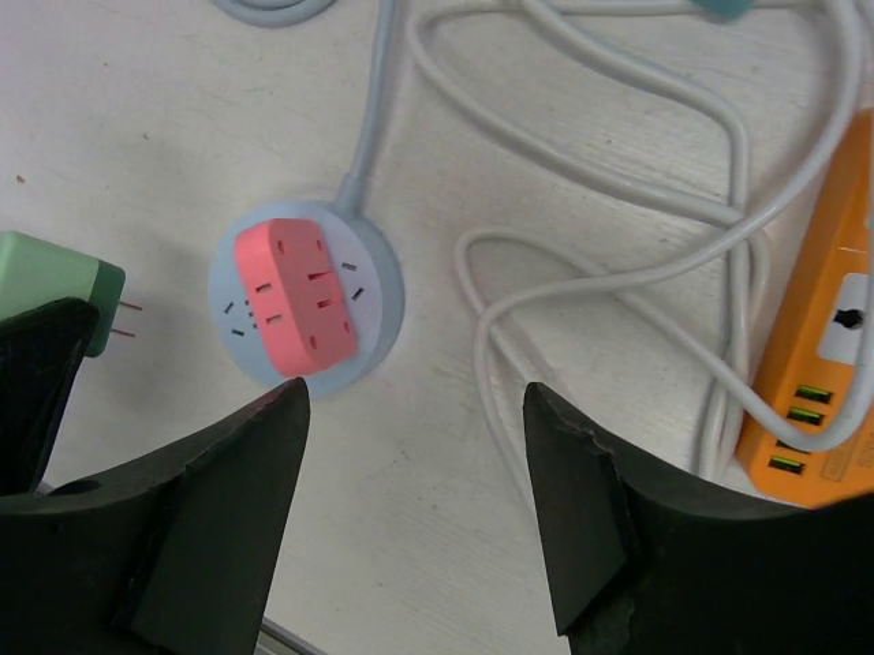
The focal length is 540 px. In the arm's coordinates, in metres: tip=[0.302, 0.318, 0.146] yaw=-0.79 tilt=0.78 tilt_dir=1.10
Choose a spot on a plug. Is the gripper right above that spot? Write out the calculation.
Plug: at (292, 287)
Where the gripper would land: (495, 336)
Gap right in the picture: about -0.069 m
Gap up in the picture: about 0.026 m
Picture right, in the arm's axes = (cos(yaw), sin(yaw)) = (cos(-0.79), sin(-0.79)) = (0.704, -0.710)
Picture up, in the arm's axes = (-sin(yaw), cos(yaw)) = (0.710, 0.704)
Move = gap right * picture right + gap up * picture up = -0.069 * (0.704, -0.710) + 0.026 * (0.710, 0.704) = (-0.030, 0.067) m
New position = tip + move = (0.302, 0.318) + (-0.030, 0.067) = (0.272, 0.385) m
Distance to move = sqrt((-0.030)^2 + 0.067^2) = 0.073 m
Lined up (within 0.02 m)? 0.073 >= 0.02, so no
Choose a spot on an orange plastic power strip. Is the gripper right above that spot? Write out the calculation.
Orange plastic power strip: at (806, 371)
Where the gripper would land: (495, 336)
Gap right in the picture: about 0.126 m
Gap up in the picture: about -0.005 m
Picture right, in the arm's axes = (cos(yaw), sin(yaw)) = (cos(-0.79), sin(-0.79)) = (0.704, -0.710)
Picture up, in the arm's axes = (-sin(yaw), cos(yaw)) = (0.710, 0.704)
Move = gap right * picture right + gap up * picture up = 0.126 * (0.704, -0.710) + (-0.005) * (0.710, 0.704) = (0.085, -0.093) m
New position = tip + move = (0.302, 0.318) + (0.085, -0.093) = (0.387, 0.225) m
Distance to move = sqrt(0.085^2 + (-0.093)^2) = 0.126 m
Lined up (within 0.02 m)? 0.126 >= 0.02, so no
